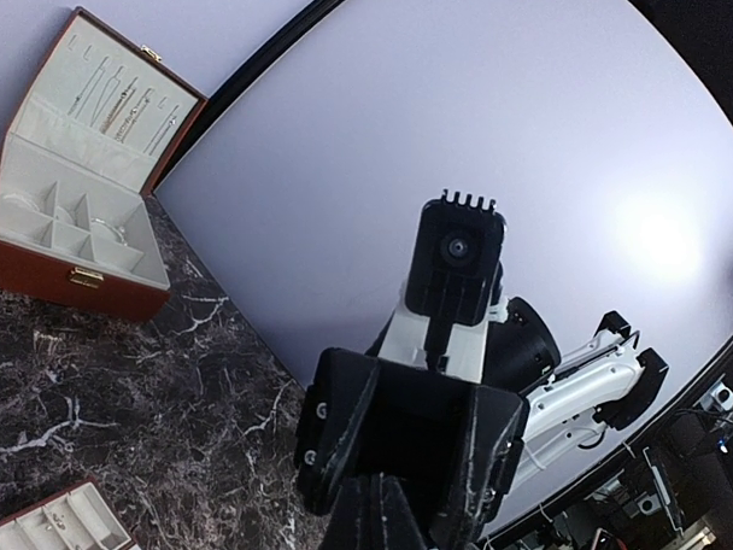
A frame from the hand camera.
**Question:** How far is pixel column 656, row 70 from where the picture was taken?
A. 90.3 cm
B. 57.7 cm
**Answer:** B

**Question:** How far is pixel column 169, row 192 from where the picture was taken?
A. 42.7 cm
B. 252.5 cm
C. 139.7 cm
D. 77.3 cm
**Answer:** D

**Question:** How far is pixel column 709, row 134 from where the picture was taken?
A. 116.4 cm
B. 240.3 cm
C. 56.3 cm
**Answer:** C

**Question:** How far is pixel column 339, row 380 from where the picture was taken?
A. 3.4 cm
B. 7.1 cm
C. 14.6 cm
D. 30.2 cm
**Answer:** C

